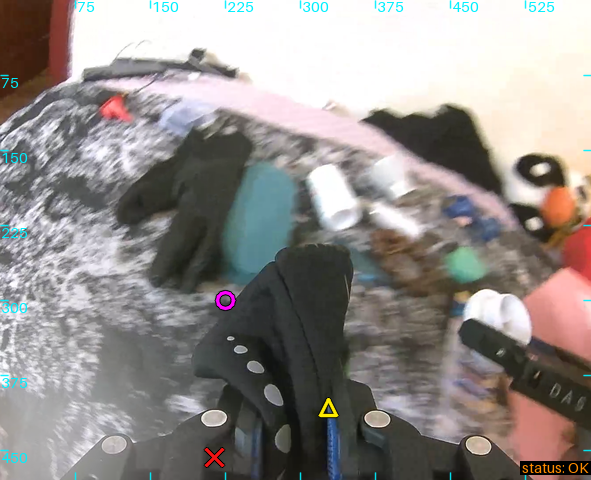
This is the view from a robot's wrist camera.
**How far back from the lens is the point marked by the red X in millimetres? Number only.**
57

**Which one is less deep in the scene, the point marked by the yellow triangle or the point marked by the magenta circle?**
point marked by the yellow triangle

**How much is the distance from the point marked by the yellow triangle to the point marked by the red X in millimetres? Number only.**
37

